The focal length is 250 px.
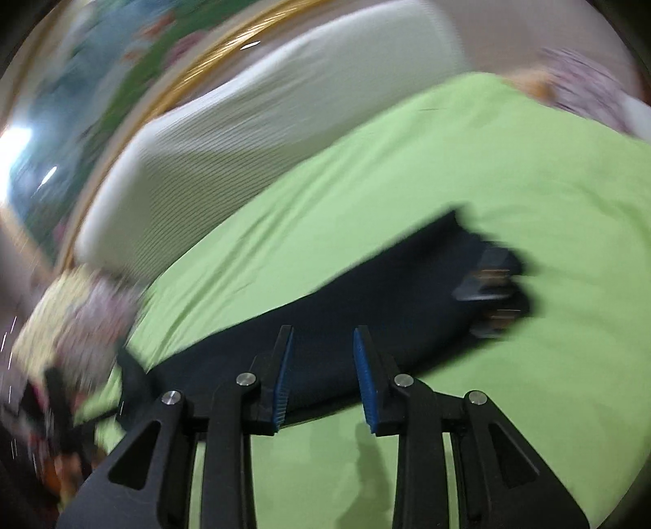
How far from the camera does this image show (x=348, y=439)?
6.05 inches

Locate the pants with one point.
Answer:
[366, 301]

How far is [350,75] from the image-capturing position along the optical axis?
17.44 inches

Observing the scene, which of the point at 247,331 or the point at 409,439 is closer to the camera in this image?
the point at 409,439

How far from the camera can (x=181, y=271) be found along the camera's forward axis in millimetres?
592

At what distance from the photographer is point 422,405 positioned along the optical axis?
0.064 meters

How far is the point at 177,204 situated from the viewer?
0.553 metres

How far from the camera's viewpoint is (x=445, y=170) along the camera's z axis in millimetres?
279

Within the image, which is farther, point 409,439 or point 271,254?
point 271,254

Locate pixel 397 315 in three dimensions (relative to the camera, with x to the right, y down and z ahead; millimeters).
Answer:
(55, 34, 184)

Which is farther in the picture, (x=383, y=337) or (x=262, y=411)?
(x=383, y=337)

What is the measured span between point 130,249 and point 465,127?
880mm

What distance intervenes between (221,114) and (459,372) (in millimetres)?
626

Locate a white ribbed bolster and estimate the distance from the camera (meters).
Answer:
(261,118), 0.483 meters

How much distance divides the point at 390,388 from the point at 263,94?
0.597 meters

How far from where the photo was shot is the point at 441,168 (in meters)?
0.285

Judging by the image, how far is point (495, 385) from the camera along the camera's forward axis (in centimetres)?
12.4

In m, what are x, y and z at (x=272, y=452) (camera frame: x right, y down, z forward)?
(-0.044, 0.152, 0.168)

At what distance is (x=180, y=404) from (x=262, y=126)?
58.0 cm
